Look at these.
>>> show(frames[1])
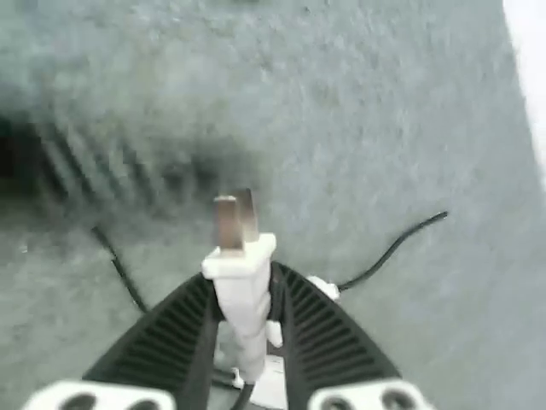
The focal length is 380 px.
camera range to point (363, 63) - 29.5 cm
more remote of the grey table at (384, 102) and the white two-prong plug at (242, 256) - the grey table
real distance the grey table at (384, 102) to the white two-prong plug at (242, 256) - 23.9 cm
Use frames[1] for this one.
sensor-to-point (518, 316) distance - 39.0 cm
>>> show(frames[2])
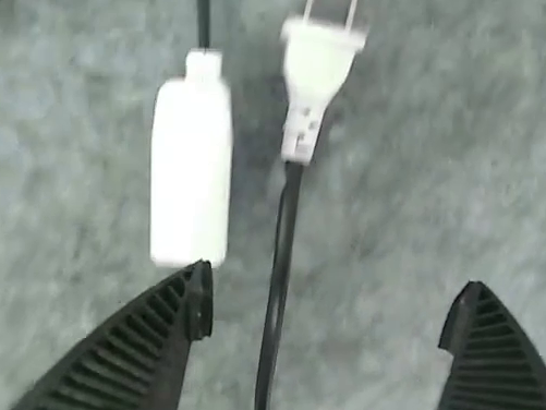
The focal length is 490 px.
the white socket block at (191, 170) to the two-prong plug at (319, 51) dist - 5.4 cm
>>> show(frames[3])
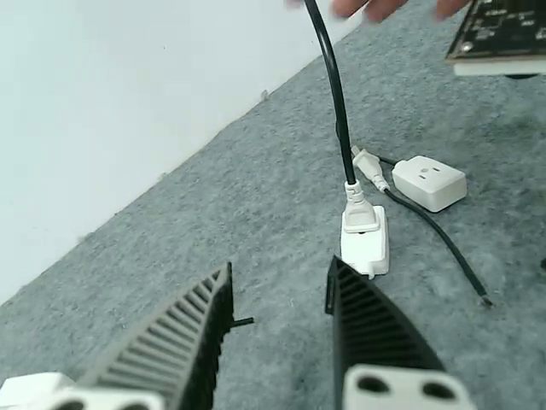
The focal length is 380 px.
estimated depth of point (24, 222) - 40.9 cm
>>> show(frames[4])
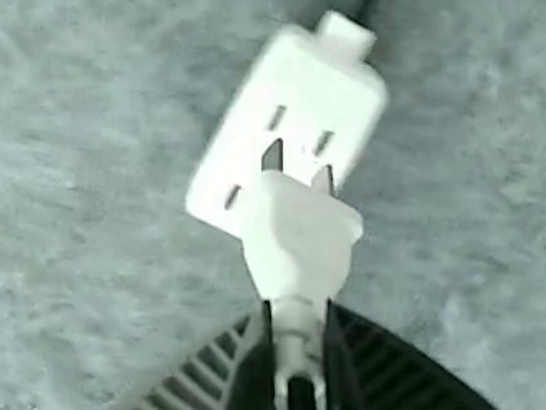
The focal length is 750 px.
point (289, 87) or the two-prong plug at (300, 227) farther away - point (289, 87)
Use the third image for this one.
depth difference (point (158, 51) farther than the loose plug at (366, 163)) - 13.4 cm
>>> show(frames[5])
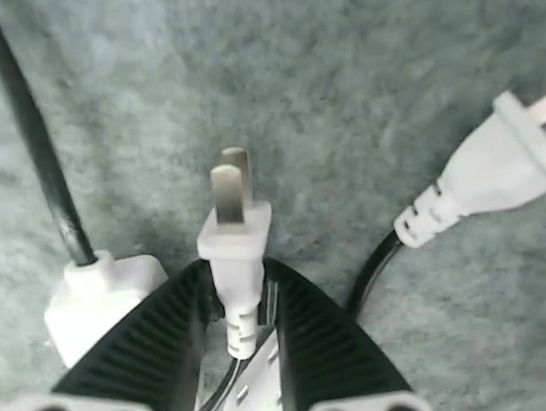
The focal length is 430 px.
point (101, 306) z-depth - 10.8 cm
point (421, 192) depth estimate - 11.4 cm
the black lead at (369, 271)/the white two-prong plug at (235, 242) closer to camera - the white two-prong plug
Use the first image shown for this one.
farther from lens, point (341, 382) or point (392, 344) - point (392, 344)
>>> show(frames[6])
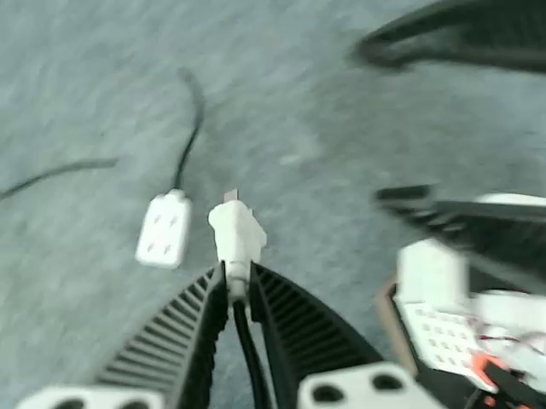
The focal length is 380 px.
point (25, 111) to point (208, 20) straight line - 18.3 cm
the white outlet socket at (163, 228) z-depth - 28.4 cm
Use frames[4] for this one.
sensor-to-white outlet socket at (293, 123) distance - 17.0 cm
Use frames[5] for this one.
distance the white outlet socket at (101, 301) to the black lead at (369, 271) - 7.2 cm
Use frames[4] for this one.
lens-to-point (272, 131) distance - 17.1 cm
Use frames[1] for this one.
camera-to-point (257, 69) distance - 25.8 cm
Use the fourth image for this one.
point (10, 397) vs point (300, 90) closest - point (300, 90)
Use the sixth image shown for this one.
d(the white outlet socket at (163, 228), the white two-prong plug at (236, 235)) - 16.9 cm
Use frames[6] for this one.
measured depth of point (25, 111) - 32.8 cm
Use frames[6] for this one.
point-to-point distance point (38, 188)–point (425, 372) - 32.8 cm
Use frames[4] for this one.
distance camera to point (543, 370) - 21.4 cm
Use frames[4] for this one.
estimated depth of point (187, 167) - 19.5 cm
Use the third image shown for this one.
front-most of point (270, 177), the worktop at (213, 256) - the worktop at (213, 256)
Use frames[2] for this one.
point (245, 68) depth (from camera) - 15.8 cm
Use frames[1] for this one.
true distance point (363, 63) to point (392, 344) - 22.7 cm
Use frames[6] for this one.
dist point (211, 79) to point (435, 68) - 21.1 cm
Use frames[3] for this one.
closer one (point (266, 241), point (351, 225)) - point (351, 225)
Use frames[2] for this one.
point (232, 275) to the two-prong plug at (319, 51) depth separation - 2.4 cm
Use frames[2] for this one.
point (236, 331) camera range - 18.2 cm
